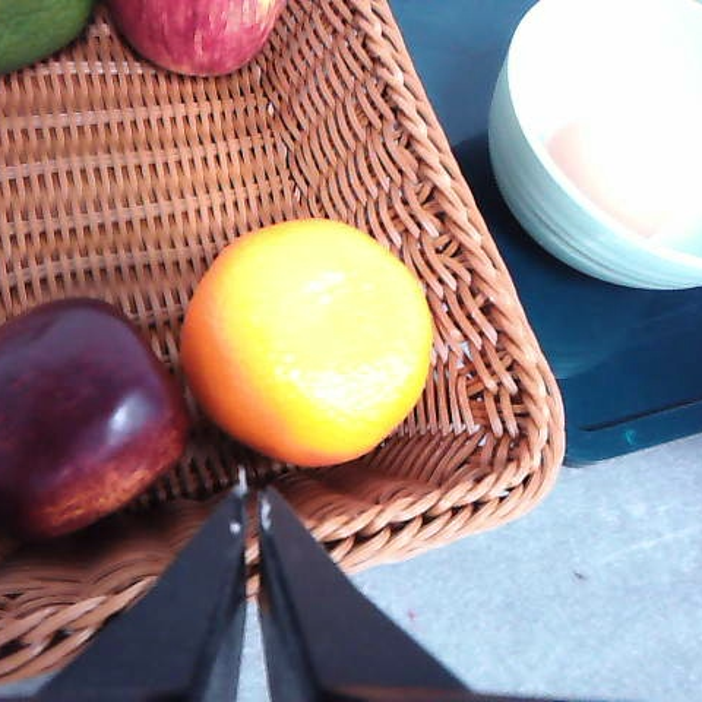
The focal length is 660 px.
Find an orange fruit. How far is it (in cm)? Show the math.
Location: (306, 335)
Edge pixels: (209, 271), (407, 412)
Apparent span = sqrt((407 - 209)^2 + (412 - 271)^2) = 243 px
Physical span: about 7.2 cm
Depth = focal length * physical span / apparent span = 660 * 7.2 / 243 = 19.6 cm
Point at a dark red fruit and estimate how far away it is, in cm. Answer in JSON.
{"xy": [59, 420], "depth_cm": 16.3}
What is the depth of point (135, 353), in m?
0.176
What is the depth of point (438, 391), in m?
0.219
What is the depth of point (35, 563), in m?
0.178
